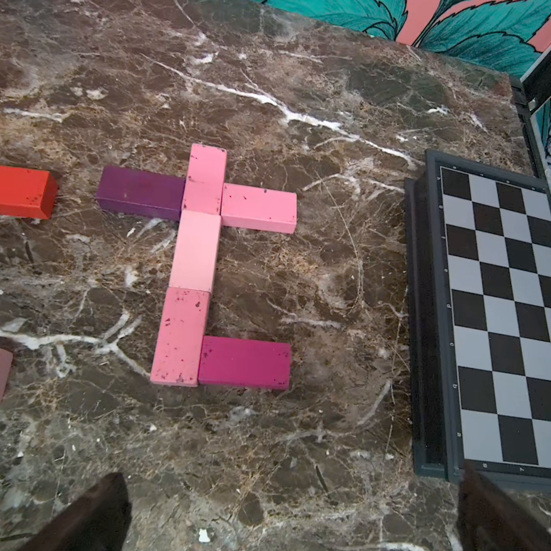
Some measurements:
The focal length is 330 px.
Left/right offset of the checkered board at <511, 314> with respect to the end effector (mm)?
168 mm to the right.
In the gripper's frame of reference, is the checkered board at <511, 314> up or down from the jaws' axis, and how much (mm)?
34 mm down.
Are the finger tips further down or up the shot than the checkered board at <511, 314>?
Down.
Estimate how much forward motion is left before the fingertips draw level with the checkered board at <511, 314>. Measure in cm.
16.1 cm.
